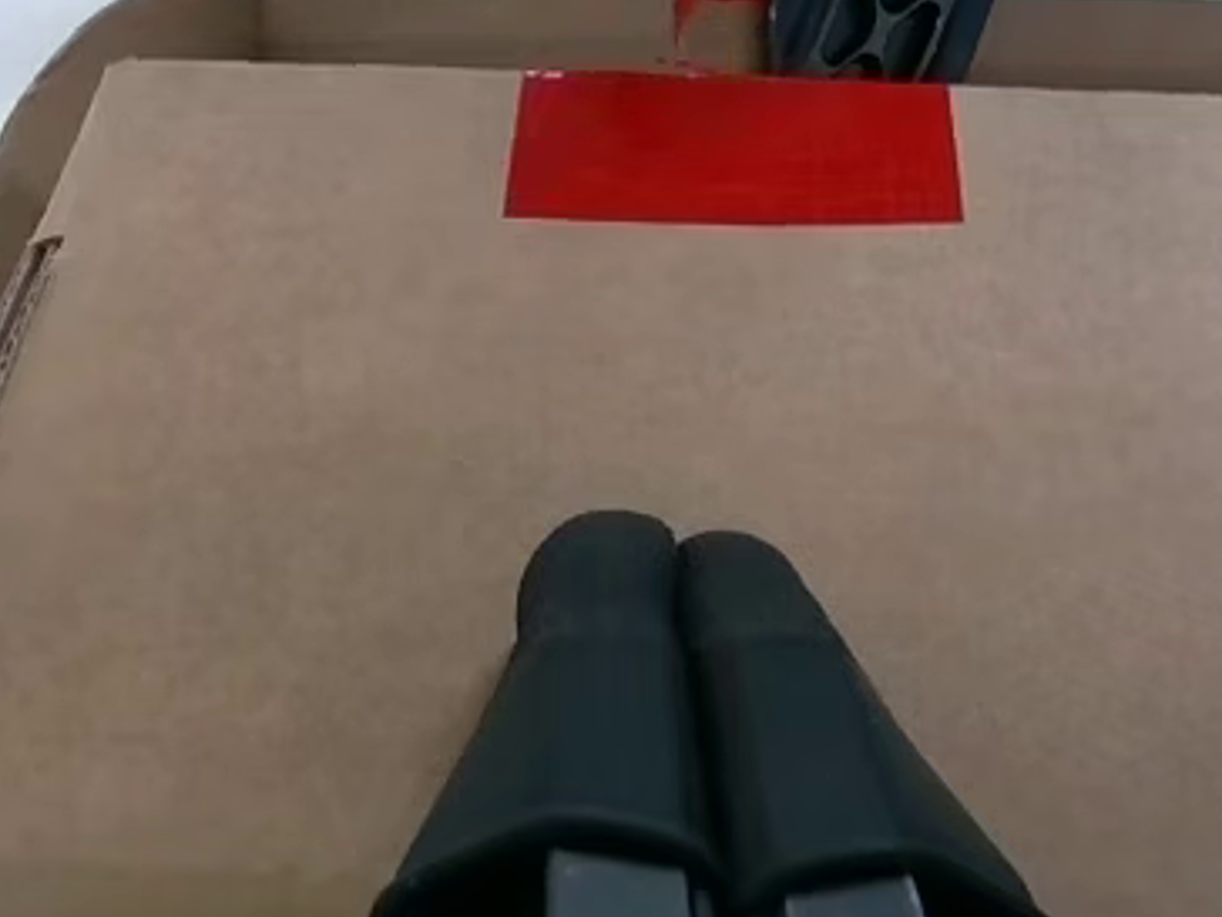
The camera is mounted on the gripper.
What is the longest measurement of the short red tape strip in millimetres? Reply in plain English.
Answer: Looks like 43 mm.
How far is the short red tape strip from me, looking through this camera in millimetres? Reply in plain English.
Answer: The short red tape strip sits about 130 mm away.
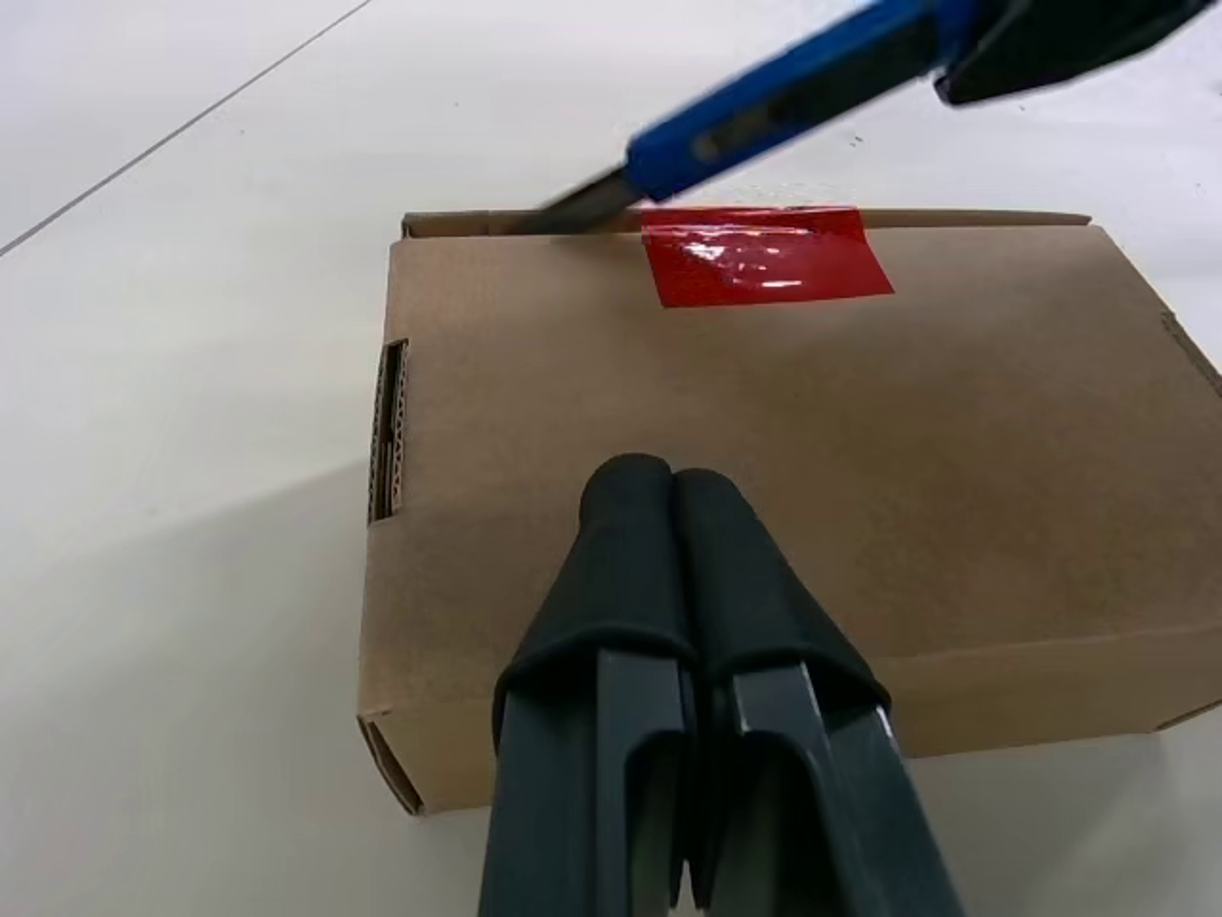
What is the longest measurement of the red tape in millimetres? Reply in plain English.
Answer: Looks like 44 mm.
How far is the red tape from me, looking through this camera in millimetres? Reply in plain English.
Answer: The red tape sits about 144 mm away.
